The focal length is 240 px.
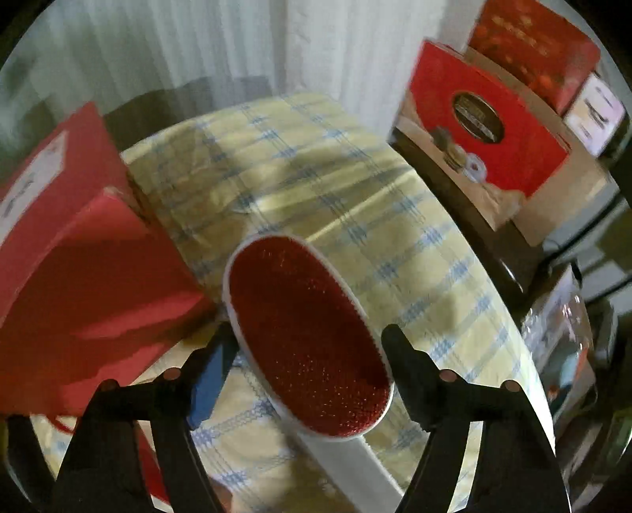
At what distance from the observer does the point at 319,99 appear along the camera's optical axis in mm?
209

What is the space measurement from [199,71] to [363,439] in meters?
0.472

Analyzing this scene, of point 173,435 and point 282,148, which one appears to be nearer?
point 173,435

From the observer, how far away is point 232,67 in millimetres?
264

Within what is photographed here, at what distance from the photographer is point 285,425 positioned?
0.098 meters

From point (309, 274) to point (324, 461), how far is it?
0.301ft

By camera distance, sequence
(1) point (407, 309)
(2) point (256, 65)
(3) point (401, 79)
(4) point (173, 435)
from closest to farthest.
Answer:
1. (4) point (173, 435)
2. (1) point (407, 309)
3. (2) point (256, 65)
4. (3) point (401, 79)

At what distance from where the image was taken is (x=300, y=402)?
0.082 meters

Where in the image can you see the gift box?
[79, 253]

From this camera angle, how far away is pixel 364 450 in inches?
3.31

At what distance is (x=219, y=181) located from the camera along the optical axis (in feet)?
0.522

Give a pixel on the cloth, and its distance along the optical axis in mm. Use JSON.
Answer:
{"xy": [316, 178], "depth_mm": 160}

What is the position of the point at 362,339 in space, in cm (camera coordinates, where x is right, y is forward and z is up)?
(2.2, 9.5, -3.2)

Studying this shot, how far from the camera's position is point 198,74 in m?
0.275

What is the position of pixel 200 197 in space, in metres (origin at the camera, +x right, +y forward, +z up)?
(-0.076, 0.154, 0.045)

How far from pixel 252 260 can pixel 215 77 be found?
36.4 centimetres

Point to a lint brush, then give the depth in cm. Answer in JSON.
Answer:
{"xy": [304, 336], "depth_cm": 9.4}

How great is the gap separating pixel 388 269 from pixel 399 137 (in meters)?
0.444

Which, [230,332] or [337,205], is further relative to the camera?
[337,205]

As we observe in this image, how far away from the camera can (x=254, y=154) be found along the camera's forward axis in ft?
0.551
